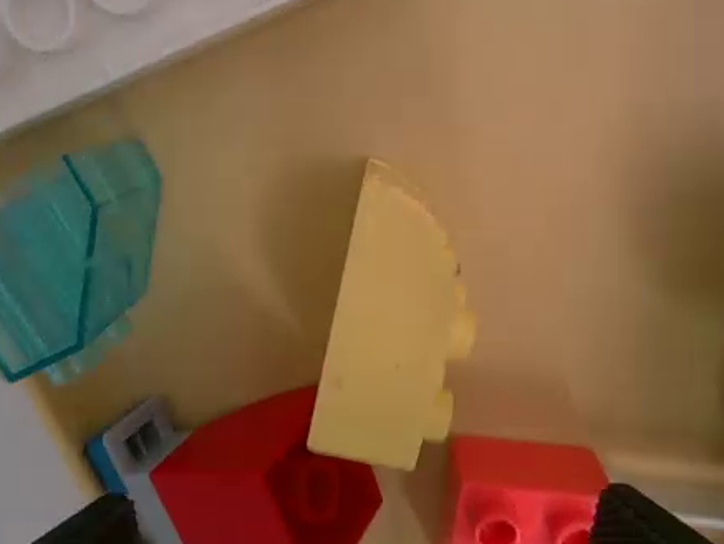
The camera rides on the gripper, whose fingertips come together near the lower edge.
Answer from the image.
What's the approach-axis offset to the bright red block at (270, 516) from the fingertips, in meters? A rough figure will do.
The bright red block at (270, 516): 0.02 meters.
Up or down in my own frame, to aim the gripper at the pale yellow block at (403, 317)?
The gripper should go up.
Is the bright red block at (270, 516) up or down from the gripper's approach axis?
It's down.
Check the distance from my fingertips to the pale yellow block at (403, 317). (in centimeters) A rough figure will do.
3 centimeters, roughly.
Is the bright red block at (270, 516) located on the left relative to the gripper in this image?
yes
